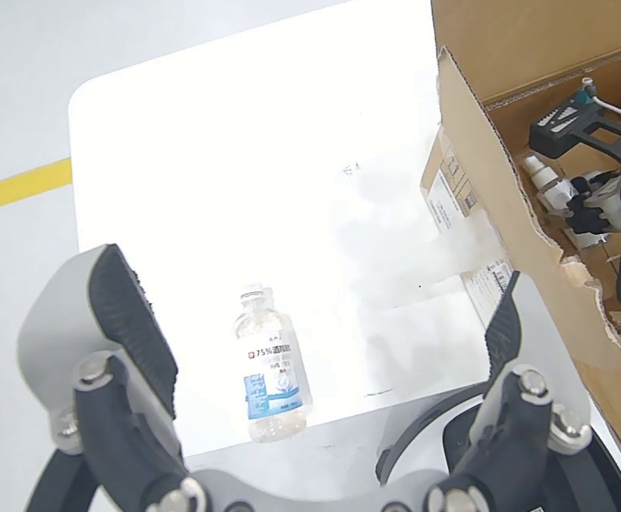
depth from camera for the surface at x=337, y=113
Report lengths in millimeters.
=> The camera is 527mm from the surface at x=337, y=113.
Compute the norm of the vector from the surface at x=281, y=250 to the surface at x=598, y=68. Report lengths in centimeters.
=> About 40.7cm, straight-line.
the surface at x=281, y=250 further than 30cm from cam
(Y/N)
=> Y.
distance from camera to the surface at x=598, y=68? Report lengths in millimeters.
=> Approximately 354mm.
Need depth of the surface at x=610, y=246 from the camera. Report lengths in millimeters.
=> Approximately 448mm.
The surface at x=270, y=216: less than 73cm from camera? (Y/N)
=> Y.
